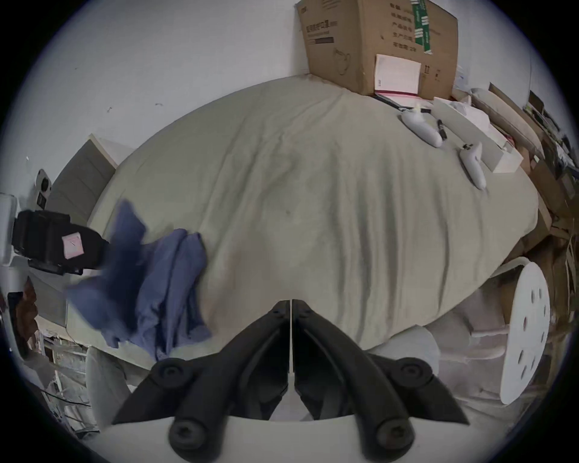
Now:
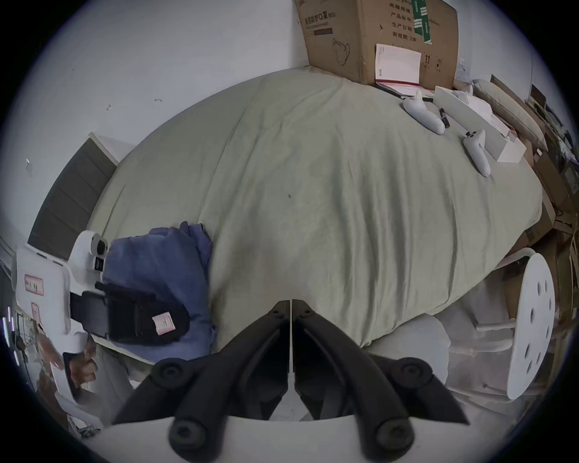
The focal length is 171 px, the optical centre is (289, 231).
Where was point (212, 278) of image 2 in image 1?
[209, 288]
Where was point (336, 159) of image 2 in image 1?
[333, 173]
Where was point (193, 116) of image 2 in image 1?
[194, 122]
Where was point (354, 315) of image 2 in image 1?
[347, 327]
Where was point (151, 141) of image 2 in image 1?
[152, 146]
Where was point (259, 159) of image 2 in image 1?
[258, 172]
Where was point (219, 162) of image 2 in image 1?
[219, 173]
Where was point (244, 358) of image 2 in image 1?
on the gripper
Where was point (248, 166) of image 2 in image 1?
[248, 179]
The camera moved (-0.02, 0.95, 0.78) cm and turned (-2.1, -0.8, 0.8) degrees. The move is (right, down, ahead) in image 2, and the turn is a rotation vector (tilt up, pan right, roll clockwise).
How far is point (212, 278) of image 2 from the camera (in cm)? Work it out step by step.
Match in image 1: (209, 288)
Lens distortion: too large to triangulate
Depth: about 18.2 cm
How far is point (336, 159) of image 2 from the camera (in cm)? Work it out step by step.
Match in image 1: (333, 173)
Lens distortion: too large to triangulate
Depth: about 22.9 cm
